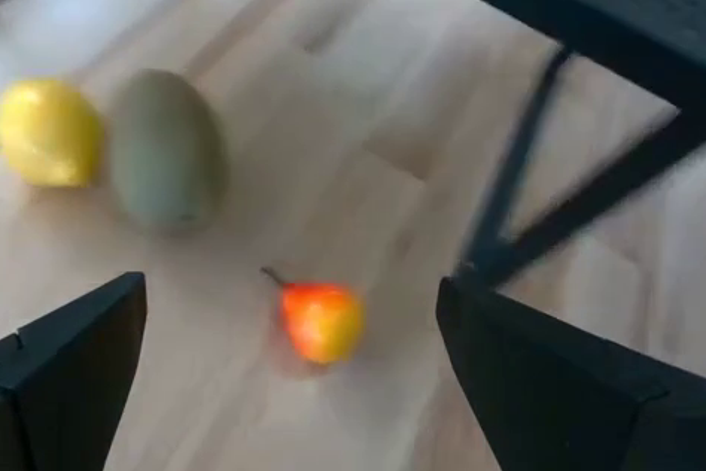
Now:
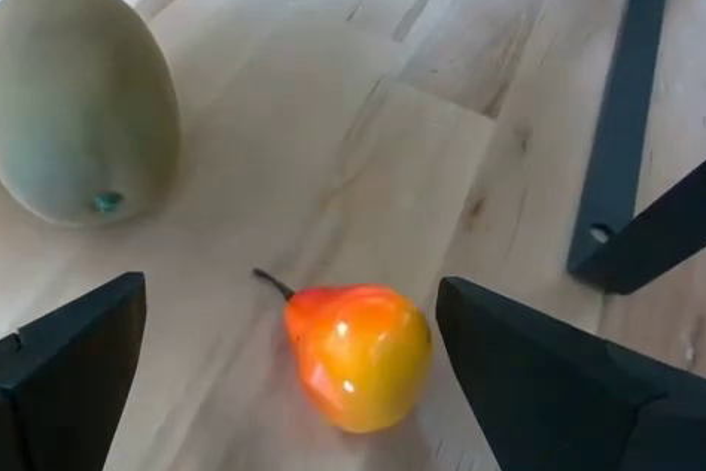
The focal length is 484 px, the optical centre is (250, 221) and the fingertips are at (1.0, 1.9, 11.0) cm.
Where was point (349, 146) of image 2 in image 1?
[329, 191]
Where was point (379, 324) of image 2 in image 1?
[337, 306]
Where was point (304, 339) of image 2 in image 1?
[291, 311]
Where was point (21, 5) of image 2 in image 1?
[147, 98]
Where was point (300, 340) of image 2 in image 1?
[289, 311]
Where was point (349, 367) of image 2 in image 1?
[317, 328]
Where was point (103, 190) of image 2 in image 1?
[185, 213]
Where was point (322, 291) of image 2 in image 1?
[303, 284]
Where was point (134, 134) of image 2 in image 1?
[208, 183]
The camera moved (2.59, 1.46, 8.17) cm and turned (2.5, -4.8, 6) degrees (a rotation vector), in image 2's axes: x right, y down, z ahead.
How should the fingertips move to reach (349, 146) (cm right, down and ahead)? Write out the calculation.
In image 1: (329, 191)
Lens distortion: small
Corrected for the turn = (329, 191) rotated by (-2.5, 4.8, -6) degrees = (368, 201)
Shift in y = 201 - 146 = 55 px
Pixels from centre = 201 - 221 = -20 px
Depth = (focal length * move down - pixels from centre * move ahead) / shift = (484 * 1.46 - (-20) * 8.17) / 55 = (706.64 - (-163.4)) / 55 = 870.04 / 55 = 15.8 cm
Right of the camera = (x - centre x) * depth / focal length = (349 - 250) * 15.8 / 484 = 3.2 cm
Down from the camera = (y - centre y) * depth / focal length = (146 - 221) * 15.8 / 484 = -2.4 cm
Offset = (right, down, depth) - fingertips = (3.2, -2.4, 15.8) - (1.0, 1.9, 11.0) = (2.2, -4.3, 4.8) cm
Between the fingers? no
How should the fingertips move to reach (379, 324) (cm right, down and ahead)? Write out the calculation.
In image 1: (337, 306)
Lens distortion: small, but the point shifts too little to triangulate reliably
Depth by eye: about 10.0 cm
Right of the camera = (x - centre x) * depth / focal length = (379 - 250) * 10.0 / 484 = 2.7 cm
Down from the camera = (y - centre y) * depth / focal length = (324 - 221) * 10.0 / 484 = 2.1 cm
Offset = (right, down, depth) - fingertips = (2.7, 2.1, 10.0) - (1.0, 1.9, 11.0) = (1.7, 0.2, -1.0) cm
Between the fingers? yes
